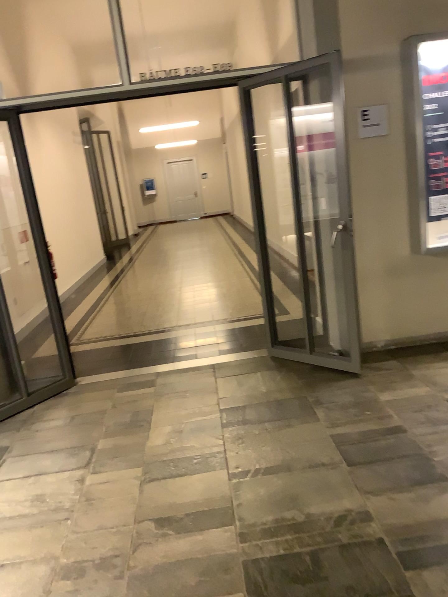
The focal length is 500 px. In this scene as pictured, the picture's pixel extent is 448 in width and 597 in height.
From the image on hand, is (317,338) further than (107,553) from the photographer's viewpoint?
Yes

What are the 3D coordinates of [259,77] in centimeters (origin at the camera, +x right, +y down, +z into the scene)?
(26, -157, 363)

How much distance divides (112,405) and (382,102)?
2.89 metres

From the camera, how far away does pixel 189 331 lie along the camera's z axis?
16.0 feet

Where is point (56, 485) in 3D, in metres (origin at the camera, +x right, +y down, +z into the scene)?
(-0.88, 1.02, 2.64)

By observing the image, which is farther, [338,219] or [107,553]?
[338,219]

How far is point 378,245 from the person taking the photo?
3773 millimetres

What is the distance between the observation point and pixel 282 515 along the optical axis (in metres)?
2.18

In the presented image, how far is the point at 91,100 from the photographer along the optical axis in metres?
3.65

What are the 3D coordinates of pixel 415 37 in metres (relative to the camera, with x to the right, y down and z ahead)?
(1.32, -1.75, 3.42)

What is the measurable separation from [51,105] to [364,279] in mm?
2671

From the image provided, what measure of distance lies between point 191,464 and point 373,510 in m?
0.97

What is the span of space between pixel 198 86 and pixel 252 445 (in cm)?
258

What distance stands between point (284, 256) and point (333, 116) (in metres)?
1.45

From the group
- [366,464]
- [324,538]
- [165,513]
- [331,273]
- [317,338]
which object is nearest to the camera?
[324,538]

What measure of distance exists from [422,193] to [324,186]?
27.8 inches

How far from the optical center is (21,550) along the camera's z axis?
7.20 feet

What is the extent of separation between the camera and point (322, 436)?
2762mm

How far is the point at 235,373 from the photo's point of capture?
380 centimetres

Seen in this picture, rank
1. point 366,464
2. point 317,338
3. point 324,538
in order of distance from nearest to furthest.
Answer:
point 324,538 → point 366,464 → point 317,338

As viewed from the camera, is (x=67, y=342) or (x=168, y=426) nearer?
(x=168, y=426)

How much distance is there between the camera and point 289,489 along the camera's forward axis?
2.34 metres

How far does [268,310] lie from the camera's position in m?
3.99
